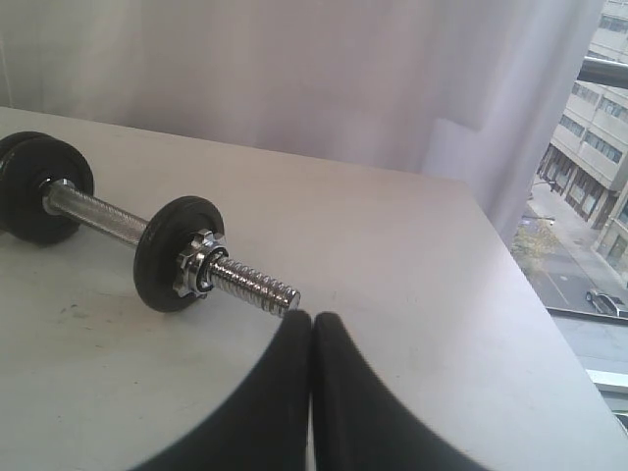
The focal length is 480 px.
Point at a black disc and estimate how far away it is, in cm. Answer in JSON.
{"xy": [188, 215], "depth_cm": 37.4}
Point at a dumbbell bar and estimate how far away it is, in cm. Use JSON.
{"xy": [46, 181], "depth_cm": 42.6}
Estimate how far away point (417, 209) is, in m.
0.625
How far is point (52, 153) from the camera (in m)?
0.429
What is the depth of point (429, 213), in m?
0.621
